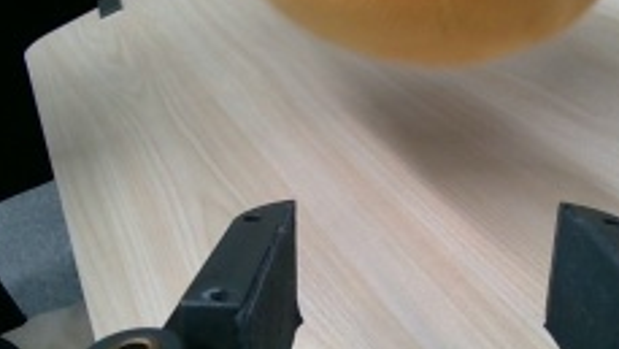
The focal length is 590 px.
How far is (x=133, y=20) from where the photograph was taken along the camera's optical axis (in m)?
0.519

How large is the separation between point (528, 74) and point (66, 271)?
4.487 ft

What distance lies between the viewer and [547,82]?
0.887ft

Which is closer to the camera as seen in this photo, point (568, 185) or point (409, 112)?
point (568, 185)

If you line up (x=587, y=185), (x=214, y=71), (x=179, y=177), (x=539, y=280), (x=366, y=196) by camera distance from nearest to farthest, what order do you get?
(x=539, y=280)
(x=587, y=185)
(x=366, y=196)
(x=179, y=177)
(x=214, y=71)

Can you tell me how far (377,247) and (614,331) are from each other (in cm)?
15.9

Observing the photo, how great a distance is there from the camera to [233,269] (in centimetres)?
8.1

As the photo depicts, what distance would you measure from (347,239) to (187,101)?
0.593 feet

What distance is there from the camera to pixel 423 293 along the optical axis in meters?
0.209

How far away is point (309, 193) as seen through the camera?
273mm

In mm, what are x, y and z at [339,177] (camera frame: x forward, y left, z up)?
(275, -14, -1)

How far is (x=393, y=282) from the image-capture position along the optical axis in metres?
0.218

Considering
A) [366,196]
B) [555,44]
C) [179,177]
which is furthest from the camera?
[179,177]

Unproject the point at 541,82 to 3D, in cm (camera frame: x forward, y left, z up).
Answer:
(27.2, -11.0, 4.4)

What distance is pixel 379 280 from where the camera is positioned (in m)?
0.221

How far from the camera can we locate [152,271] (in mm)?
273

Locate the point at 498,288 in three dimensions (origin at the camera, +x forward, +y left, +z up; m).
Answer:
(0.199, -0.066, -0.040)

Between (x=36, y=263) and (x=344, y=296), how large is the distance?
1.464 meters

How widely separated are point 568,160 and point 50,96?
0.381 metres

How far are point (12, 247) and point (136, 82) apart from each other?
53.67 inches

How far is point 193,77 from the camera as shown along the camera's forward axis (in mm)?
404

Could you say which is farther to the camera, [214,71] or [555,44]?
[214,71]
